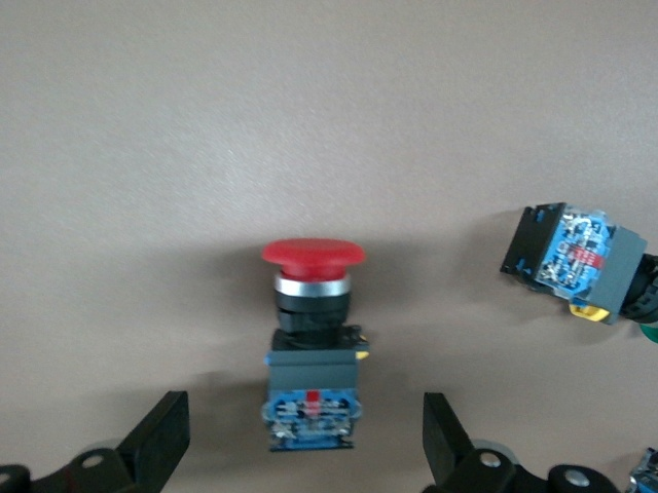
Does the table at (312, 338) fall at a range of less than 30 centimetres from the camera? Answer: Yes.
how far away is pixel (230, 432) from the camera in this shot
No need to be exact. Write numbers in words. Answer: Seventeen centimetres.
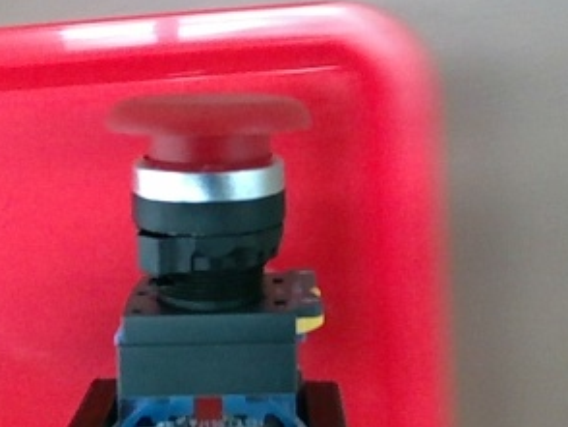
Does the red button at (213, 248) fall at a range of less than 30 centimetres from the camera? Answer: Yes.
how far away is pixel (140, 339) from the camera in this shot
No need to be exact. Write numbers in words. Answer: Fourteen centimetres.
